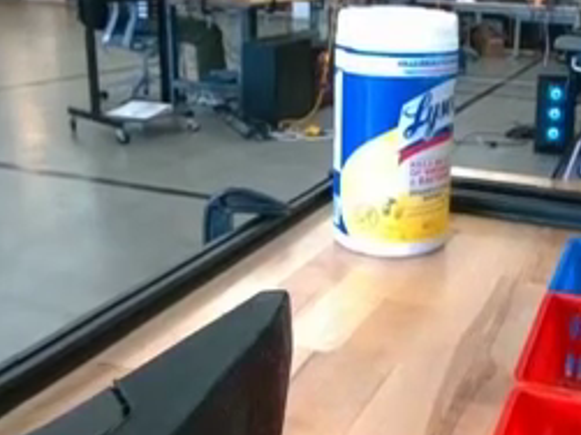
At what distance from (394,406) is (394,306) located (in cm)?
12.5

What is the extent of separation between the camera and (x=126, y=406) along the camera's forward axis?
0.242ft

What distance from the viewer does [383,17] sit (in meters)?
0.583

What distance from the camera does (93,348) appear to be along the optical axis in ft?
1.618

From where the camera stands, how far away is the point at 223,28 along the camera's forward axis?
3676 mm

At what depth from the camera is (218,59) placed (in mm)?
3706

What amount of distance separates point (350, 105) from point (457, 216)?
0.182 metres

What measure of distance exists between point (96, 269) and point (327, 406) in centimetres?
201.5

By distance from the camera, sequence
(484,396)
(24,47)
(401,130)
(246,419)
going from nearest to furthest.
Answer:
(246,419)
(484,396)
(401,130)
(24,47)

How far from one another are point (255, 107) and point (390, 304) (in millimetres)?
3099

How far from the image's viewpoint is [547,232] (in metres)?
0.667

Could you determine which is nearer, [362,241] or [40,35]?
[362,241]

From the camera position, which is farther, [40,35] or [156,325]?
[40,35]

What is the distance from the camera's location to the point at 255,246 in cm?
64.9

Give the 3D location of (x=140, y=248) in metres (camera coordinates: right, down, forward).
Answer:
(-0.466, 0.097, 2.471)

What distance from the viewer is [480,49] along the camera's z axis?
4.064m

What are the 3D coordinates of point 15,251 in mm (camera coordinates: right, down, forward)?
(-859, 104, 2515)

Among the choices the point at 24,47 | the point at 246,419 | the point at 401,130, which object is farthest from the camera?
the point at 24,47

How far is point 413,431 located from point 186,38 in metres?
3.456

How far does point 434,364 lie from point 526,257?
0.622 feet

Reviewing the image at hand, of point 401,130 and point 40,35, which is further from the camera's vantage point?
point 40,35

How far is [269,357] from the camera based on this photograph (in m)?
0.094

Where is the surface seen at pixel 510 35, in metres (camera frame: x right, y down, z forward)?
(1.227, -1.015, 4.035)
